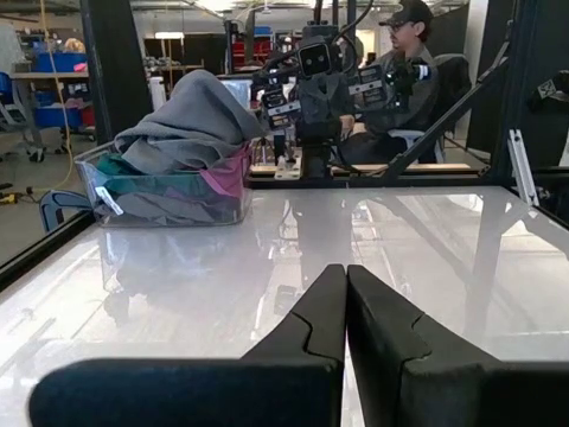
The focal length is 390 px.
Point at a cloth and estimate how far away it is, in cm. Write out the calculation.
Location: (196, 131)
Opposite edges: (146, 173), (232, 97)
Size in the image = sqrt((232 - 146)^2 + (173 - 97)^2) = 115 px
Physical size: about 16.5 cm
Depth = focal length * physical size / size in the image = 390 * 16.5 / 115 = 56.0 cm
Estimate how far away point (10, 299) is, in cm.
43.1
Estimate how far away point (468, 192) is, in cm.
71.8
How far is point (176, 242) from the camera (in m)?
0.556
